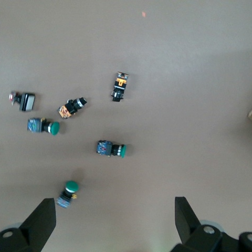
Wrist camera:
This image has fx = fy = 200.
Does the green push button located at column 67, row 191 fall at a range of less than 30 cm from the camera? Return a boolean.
False

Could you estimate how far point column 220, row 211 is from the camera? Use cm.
Approx. 61.7 cm.

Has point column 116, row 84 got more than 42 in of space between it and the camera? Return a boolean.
False

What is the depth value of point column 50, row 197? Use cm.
Approx. 63.2 cm.

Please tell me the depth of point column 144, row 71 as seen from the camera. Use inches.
Approx. 21.3 in.

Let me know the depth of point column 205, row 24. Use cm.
Approx. 51.0 cm.

